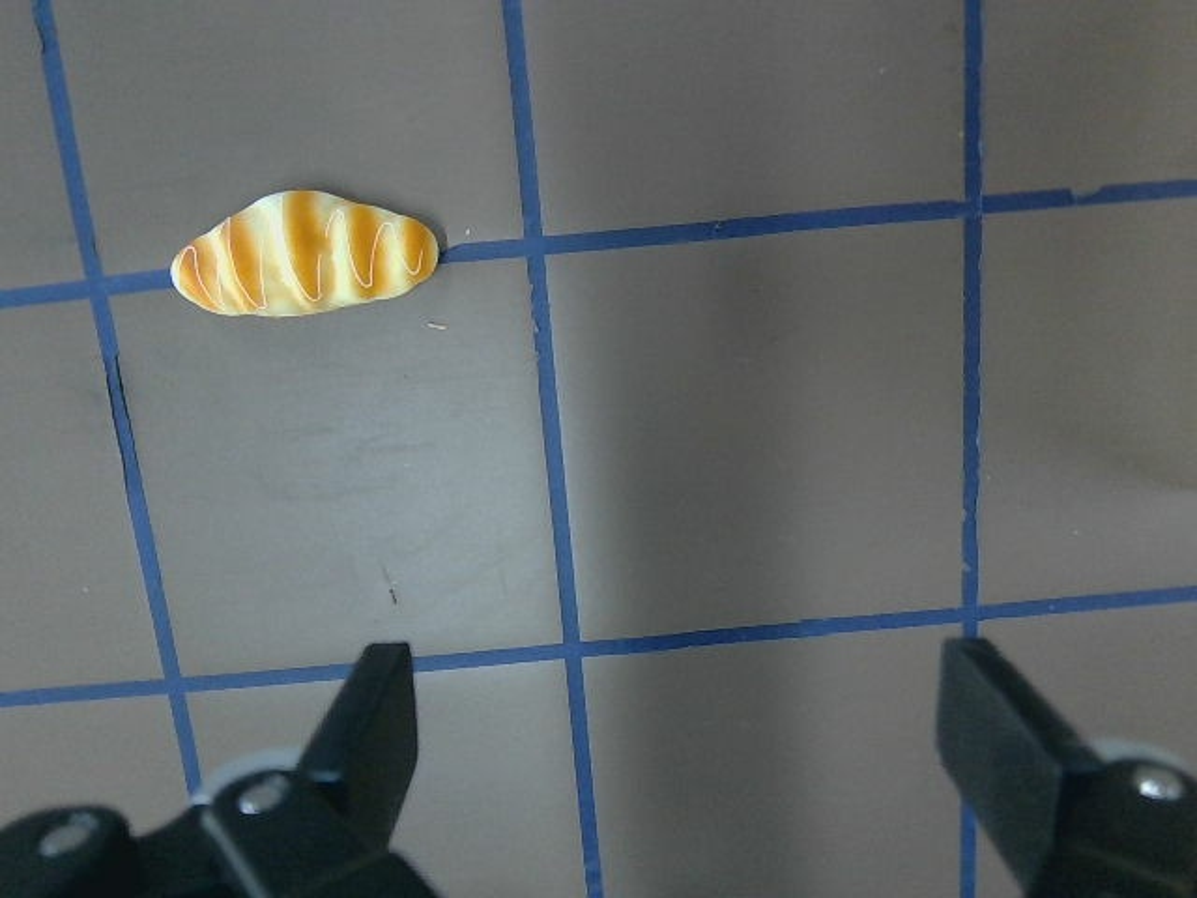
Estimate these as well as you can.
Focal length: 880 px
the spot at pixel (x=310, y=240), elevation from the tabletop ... 3.4 centimetres.
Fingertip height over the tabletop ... 33.3 centimetres.
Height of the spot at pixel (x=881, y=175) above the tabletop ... 0.0 centimetres.
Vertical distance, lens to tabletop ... 47.9 centimetres.
